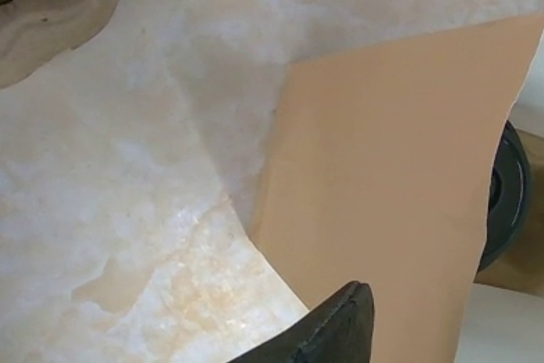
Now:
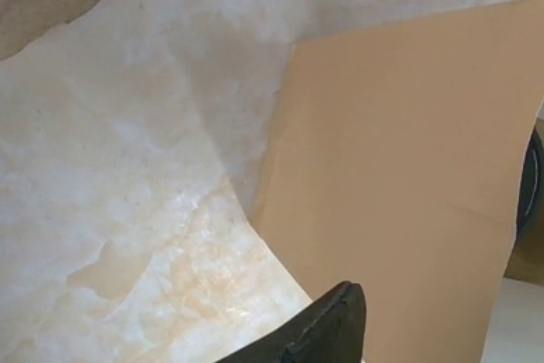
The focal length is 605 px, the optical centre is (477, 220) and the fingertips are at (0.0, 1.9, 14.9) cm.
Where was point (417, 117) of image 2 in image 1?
[402, 132]
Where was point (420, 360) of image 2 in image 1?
[405, 360]
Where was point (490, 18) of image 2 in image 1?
[466, 39]
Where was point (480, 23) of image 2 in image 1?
[458, 43]
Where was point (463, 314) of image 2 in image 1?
[443, 312]
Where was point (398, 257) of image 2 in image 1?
[385, 263]
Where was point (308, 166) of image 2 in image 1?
[303, 181]
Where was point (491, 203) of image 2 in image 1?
[466, 208]
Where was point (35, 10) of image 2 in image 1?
[43, 37]
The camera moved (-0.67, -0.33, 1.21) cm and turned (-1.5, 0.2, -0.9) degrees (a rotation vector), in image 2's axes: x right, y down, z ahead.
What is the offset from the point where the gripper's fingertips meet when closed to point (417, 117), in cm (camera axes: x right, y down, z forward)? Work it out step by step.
Same point in image 1: (402, 132)
Lens distortion: small
With the camera's turn undone = (402, 132) rotated by (1.5, -0.2, 0.9) degrees = (401, 115)
Disparity in x = 401 - 417 = -16 px
Pixels from centre = 401 - 477 = -76 px
Depth = (focal length * move right - pixels from centre * move ahead) / disparity = (605 * (-0.67) - (-76) * 1.21) / (-16) = (-405.35 - (-91.96)) / (-16) = -313.39 / (-16) = 19.6 cm
Right of the camera = (x - centre x) * depth / focal length = (417 - 477) * 19.6 / 605 = -1.9 cm
Down from the camera = (y - centre y) * depth / focal length = (117 - 220) * 19.6 / 605 = -3.3 cm
From the fingertips = (right, down, depth) - fingertips = (-1.9, -3.3, 19.6) - (0.0, 1.9, 14.9) = (-1.9, -5.2, 4.7) cm
Would closing now pinch that exact spot? no
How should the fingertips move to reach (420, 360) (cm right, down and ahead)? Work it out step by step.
Same point in image 1: (405, 360)
Lens distortion: small
With the camera's turn undone = (405, 360) rotated by (1.5, -0.2, 0.9) degrees = (401, 342)
Disparity in x = 401 - 420 = -19 px
Pixels from centre = 401 - 477 = -76 px
Depth = (focal length * move right - pixels from centre * move ahead) / disparity = (605 * (-0.67) - (-76) * 1.21) / (-19) = (-405.35 - (-91.96)) / (-19) = -313.39 / (-19) = 16.5 cm
Right of the camera = (x - centre x) * depth / focal length = (420 - 477) * 16.5 / 605 = -1.6 cm
Down from the camera = (y - centre y) * depth / focal length = (360 - 220) * 16.5 / 605 = 3.8 cm
From the fingertips = (right, down, depth) - fingertips = (-1.6, 3.8, 16.5) - (0.0, 1.9, 14.9) = (-1.6, 1.9, 1.6) cm
Would closing now pinch that exact spot? no
